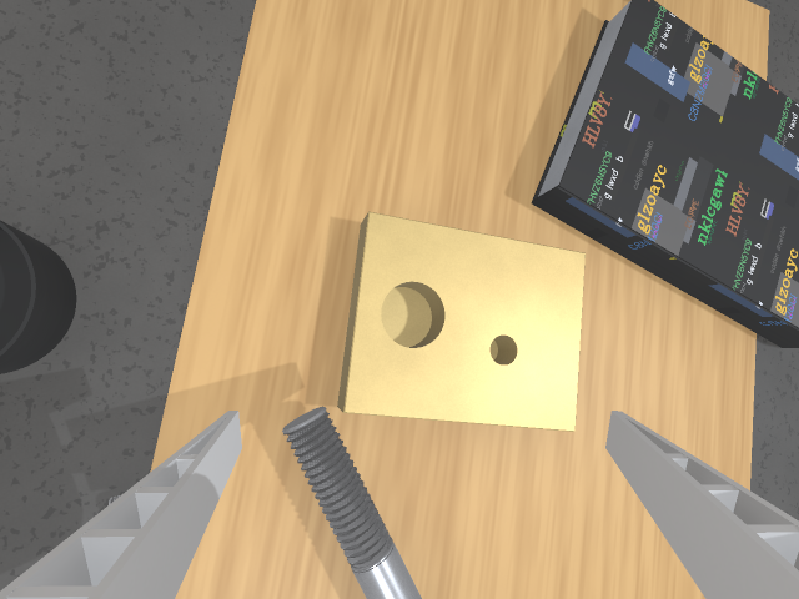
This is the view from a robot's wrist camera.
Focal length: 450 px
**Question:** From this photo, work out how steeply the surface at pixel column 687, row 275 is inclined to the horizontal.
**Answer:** 90 degrees.

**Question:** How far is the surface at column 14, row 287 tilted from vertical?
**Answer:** 90 degrees.

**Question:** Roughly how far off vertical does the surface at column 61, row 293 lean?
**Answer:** 3 degrees.

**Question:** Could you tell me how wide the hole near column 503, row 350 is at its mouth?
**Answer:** 14 mm.

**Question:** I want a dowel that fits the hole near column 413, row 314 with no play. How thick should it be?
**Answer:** 29 mm.

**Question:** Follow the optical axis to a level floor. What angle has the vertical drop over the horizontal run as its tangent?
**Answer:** 74 degrees.

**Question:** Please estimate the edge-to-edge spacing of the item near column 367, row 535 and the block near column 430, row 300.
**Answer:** 5 mm.

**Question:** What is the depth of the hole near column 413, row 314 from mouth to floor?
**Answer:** 18 mm.

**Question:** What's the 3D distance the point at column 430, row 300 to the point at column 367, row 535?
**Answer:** 102 mm.

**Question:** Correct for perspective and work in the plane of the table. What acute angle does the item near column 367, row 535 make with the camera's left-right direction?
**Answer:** 63 degrees.

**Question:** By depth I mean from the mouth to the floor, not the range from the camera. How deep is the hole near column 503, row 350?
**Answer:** 19 mm.

